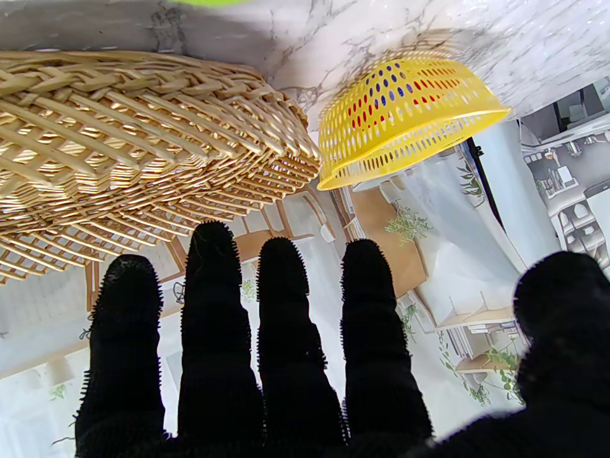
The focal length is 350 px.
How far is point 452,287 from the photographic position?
111.9 cm

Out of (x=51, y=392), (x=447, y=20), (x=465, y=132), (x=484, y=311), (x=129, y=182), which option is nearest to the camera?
(x=447, y=20)

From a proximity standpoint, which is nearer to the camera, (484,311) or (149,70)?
(149,70)

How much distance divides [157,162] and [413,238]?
1.057 metres

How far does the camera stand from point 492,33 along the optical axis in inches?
12.33

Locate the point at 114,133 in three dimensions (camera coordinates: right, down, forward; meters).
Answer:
(-0.076, -0.038, 0.136)

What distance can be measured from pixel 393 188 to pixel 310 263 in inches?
19.86

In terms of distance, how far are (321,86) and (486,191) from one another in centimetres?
117.0

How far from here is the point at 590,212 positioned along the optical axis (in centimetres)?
226.2

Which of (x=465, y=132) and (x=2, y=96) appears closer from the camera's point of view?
(x=2, y=96)

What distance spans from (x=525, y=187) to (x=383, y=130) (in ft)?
6.277

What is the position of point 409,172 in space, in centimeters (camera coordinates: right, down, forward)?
(36.9, -19.8, 123.6)

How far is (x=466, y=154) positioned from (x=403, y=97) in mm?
1162

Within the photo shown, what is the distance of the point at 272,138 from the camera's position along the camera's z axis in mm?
182

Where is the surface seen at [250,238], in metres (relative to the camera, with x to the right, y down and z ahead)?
(-0.123, 0.021, 0.774)

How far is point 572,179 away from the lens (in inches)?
89.46

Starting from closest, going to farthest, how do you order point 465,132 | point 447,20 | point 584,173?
point 447,20 → point 465,132 → point 584,173

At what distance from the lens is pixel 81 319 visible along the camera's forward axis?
575 mm

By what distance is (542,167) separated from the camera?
2143 mm

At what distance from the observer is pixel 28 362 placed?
0.521 metres

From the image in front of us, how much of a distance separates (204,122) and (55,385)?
1.906 feet

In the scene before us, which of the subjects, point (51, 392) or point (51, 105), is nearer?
point (51, 105)

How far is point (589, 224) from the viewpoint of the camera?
7.242 feet
